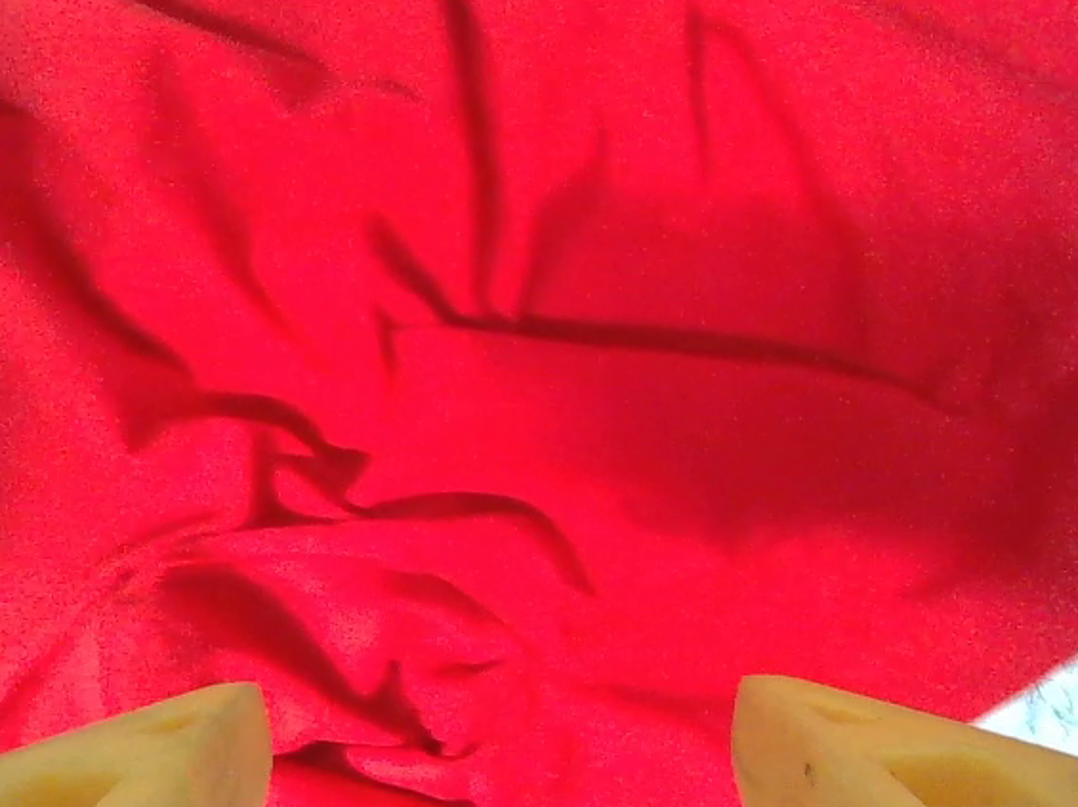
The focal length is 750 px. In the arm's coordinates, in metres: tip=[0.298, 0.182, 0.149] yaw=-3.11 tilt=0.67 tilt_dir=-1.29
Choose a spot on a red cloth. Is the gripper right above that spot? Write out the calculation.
Red cloth: at (493, 365)
Going straight down, the gripper lands at: (578, 645)
Error right in the picture ≈ -0.022 m
Error up in the picture ≈ 0.082 m
Picture right, in the arm's axes = (cos(yaw), sin(yaw)) = (cos(-3.11), sin(-3.11)) = (-1.000, -0.032)
Picture up, in the arm's axes = (-sin(yaw), cos(yaw)) = (0.032, -1.000)
Move = error right × picture right + error up × picture up = -0.022 × (-1.000, -0.032) + 0.082 × (0.032, -1.000) = (0.025, -0.081) m
Goal = tip + move = (0.298, 0.182) + (0.025, -0.081) = (0.323, 0.101) m
Length of the move = √(0.025² + (-0.081)²) = 0.085 m
Lined up (within 0.02 m)? 0.085 ≥ 0.02, so no
